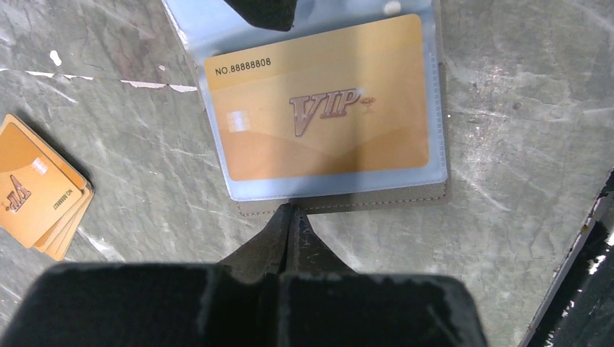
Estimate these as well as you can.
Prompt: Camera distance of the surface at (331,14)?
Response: about 114 mm

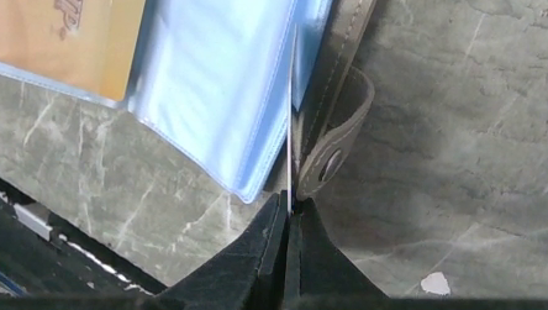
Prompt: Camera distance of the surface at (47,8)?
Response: about 203 mm

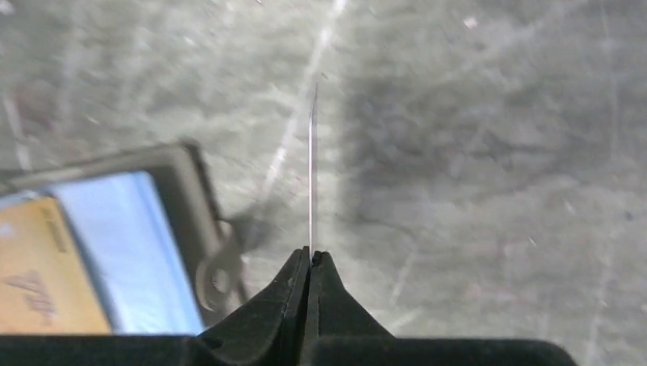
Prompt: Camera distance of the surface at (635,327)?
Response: about 205 mm

